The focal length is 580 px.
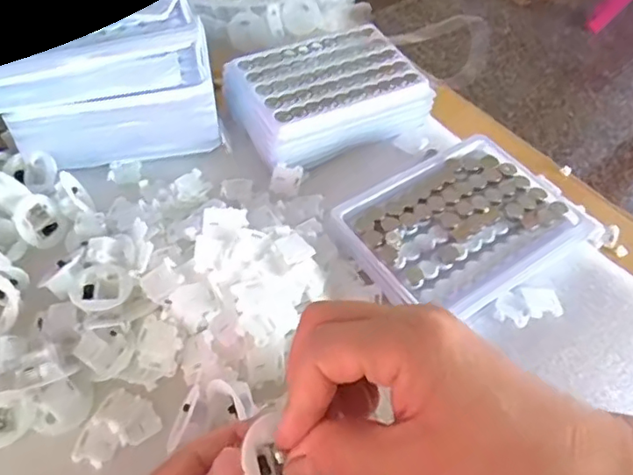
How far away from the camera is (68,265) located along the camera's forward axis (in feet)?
1.088

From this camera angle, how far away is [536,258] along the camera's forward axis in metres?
0.351

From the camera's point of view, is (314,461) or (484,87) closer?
(314,461)

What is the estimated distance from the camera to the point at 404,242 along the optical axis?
0.342 metres

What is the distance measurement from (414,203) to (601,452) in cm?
18.8

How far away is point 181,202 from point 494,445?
255mm

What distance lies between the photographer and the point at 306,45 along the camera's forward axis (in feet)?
1.455

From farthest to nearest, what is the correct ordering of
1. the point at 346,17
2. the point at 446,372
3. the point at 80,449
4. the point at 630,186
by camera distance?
the point at 630,186
the point at 346,17
the point at 80,449
the point at 446,372

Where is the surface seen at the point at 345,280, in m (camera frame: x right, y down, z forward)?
(0.018, 0.026, 0.349)

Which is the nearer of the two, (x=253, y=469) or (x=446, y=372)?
(x=446, y=372)

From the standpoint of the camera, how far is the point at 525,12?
6.275 feet

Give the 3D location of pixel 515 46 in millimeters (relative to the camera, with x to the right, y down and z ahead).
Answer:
(628, -603, 1847)

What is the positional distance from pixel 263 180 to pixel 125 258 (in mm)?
112

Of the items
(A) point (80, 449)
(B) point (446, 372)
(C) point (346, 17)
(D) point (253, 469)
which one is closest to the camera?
(B) point (446, 372)

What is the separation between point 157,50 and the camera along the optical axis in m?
0.356

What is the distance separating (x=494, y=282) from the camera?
0.338 metres

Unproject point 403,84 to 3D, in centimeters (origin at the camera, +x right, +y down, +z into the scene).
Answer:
(6.3, -11.0, 42.1)

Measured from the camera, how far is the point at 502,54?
1742 mm

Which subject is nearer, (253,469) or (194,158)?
(253,469)

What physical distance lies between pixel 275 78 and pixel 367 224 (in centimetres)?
14.0

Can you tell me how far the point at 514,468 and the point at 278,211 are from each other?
0.222m

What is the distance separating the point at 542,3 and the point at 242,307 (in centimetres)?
197.5

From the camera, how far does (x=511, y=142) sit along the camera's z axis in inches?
18.20
